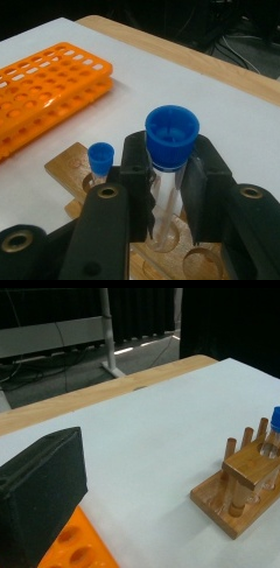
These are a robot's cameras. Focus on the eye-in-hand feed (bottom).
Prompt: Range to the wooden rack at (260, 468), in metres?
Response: ~0.205 metres

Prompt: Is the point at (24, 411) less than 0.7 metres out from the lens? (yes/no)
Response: yes

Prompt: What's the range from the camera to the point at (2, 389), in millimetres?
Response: ~1797 millimetres

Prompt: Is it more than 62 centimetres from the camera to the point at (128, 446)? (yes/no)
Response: no

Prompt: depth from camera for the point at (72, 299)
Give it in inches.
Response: ~78.3 inches

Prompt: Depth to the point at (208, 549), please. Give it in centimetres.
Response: ~23.8 centimetres

